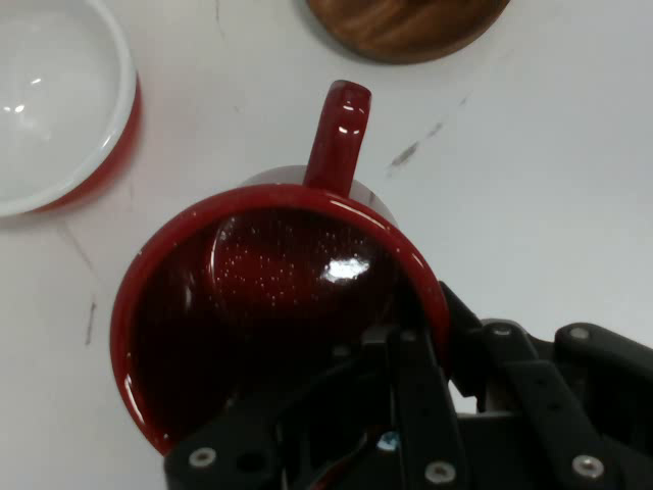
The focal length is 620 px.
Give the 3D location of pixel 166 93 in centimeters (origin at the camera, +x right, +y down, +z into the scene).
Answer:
(-10.3, -9.7, 40.1)

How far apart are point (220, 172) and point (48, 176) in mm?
108

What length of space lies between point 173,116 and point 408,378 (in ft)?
1.031

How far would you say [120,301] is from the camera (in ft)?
0.551

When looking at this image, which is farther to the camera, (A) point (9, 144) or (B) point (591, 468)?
(A) point (9, 144)

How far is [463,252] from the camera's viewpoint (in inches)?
14.12

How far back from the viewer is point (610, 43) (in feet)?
1.233

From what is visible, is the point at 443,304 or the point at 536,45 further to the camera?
the point at 536,45

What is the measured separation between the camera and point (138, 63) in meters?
0.407

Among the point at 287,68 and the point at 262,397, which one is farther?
the point at 287,68

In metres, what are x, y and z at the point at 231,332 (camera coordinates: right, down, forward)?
(-0.036, 0.033, 0.230)

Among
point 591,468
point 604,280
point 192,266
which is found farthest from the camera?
point 604,280

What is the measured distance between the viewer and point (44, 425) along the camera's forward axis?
1.195 ft

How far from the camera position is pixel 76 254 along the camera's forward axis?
1.261 ft

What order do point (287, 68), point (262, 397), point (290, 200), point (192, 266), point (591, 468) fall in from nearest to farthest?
point (591, 468) → point (262, 397) → point (290, 200) → point (192, 266) → point (287, 68)

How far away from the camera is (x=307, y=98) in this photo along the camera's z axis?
15.33 inches

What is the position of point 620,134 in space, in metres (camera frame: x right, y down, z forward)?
(0.171, -0.064, 0.363)

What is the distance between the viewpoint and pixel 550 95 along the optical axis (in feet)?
1.223

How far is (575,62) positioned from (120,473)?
35.9cm

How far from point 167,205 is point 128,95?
7.3cm

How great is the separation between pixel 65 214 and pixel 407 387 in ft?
1.074

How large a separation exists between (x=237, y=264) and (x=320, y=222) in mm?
35

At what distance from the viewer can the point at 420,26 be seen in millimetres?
376
